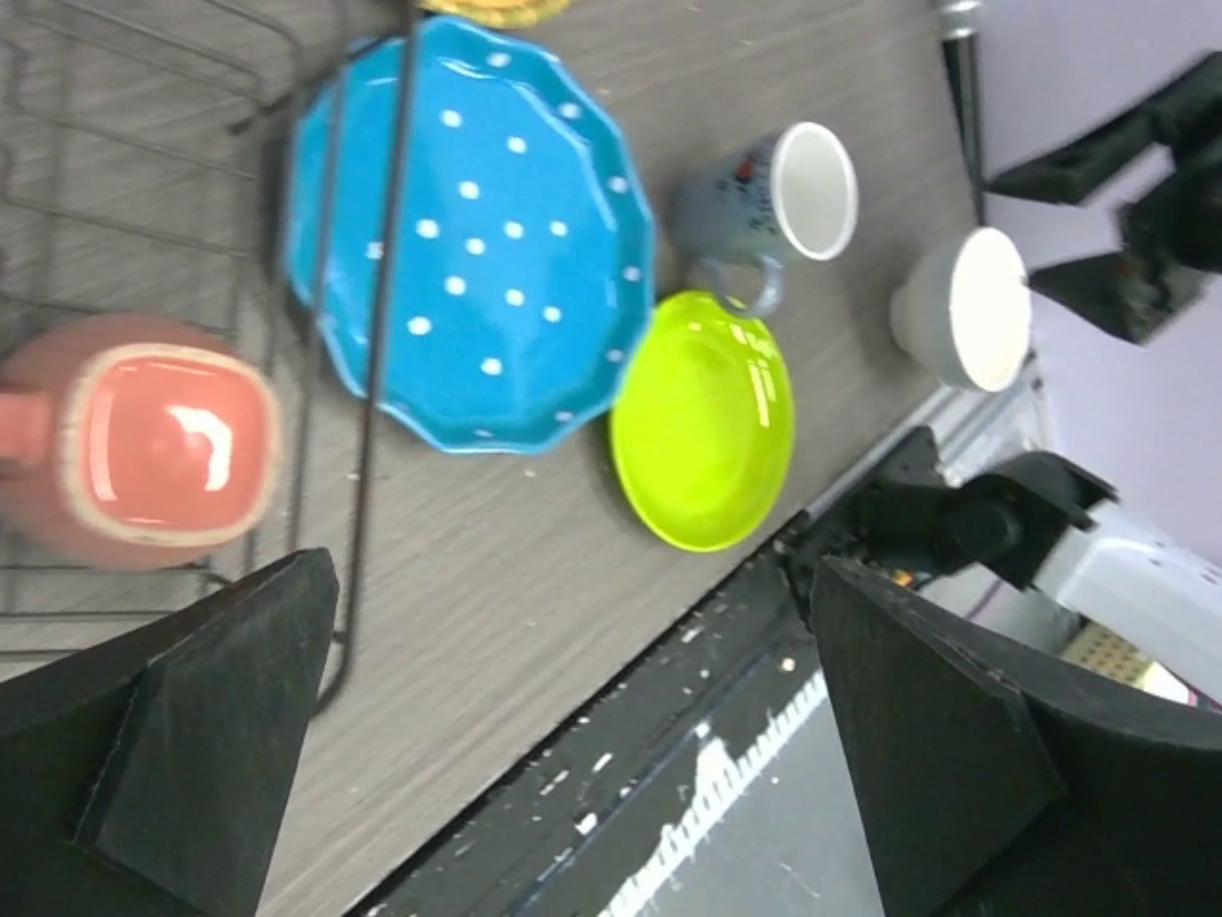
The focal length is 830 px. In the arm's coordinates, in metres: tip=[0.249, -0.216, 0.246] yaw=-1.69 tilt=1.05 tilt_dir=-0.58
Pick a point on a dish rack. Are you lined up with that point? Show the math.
Dish rack: pixel (29, 157)
Where the gripper would land if it went straight down: (221, 512)
Offset right in the picture ~ -0.068 m
Offset up in the picture ~ 0.127 m
Picture right, in the arm's axes = (cos(yaw), sin(yaw)) = (cos(-1.69), sin(-1.69)) = (-0.119, -0.993)
Picture up, in the arm's axes = (-sin(yaw), cos(yaw)) = (0.993, -0.119)
Move = offset right * picture right + offset up * picture up = -0.068 * (-0.119, -0.993) + 0.127 * (0.993, -0.119) = (0.134, 0.052) m
Target = tip + move = (0.249, -0.216) + (0.134, 0.052) = (0.383, -0.164) m
Distance to move = sqrt(0.134**2 + 0.052**2) = 0.144 m
Lined up (within 0.02 m)? 0.144 >= 0.02, so no
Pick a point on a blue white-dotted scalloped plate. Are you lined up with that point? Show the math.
Blue white-dotted scalloped plate: pixel (520, 323)
Where the gripper would land if it went straight down: (221, 512)
Offset right in the picture ~ 0.137 m
Offset up in the picture ~ 0.090 m
Picture right, in the arm's axes = (cos(yaw), sin(yaw)) = (cos(-1.69), sin(-1.69)) = (-0.119, -0.993)
Picture up, in the arm's axes = (-sin(yaw), cos(yaw)) = (0.993, -0.119)
Move = offset right * picture right + offset up * picture up = 0.137 * (-0.119, -0.993) + 0.090 * (0.993, -0.119) = (0.073, -0.147) m
Target = tip + move = (0.249, -0.216) + (0.073, -0.147) = (0.322, -0.363) m
Distance to move = sqrt(0.073**2 + (-0.147)**2) = 0.164 m
Lined up (within 0.02 m)? 0.164 >= 0.02, so no
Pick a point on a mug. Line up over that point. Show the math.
Mug: pixel (766, 209)
Where the gripper would land if it went straight down: (221, 512)
Offset right in the picture ~ 0.235 m
Offset up in the picture ~ 0.148 m
Picture right, in the arm's axes = (cos(yaw), sin(yaw)) = (cos(-1.69), sin(-1.69)) = (-0.119, -0.993)
Picture up, in the arm's axes = (-sin(yaw), cos(yaw)) = (0.993, -0.119)
Move = offset right * picture right + offset up * picture up = 0.235 * (-0.119, -0.993) + 0.148 * (0.993, -0.119) = (0.119, -0.251) m
Target = tip + move = (0.249, -0.216) + (0.119, -0.251) = (0.368, -0.467) m
Distance to move = sqrt(0.119**2 + (-0.251)**2) = 0.278 m
Lined up before moving (within 0.02 m)? 0.278 >= 0.02, so no
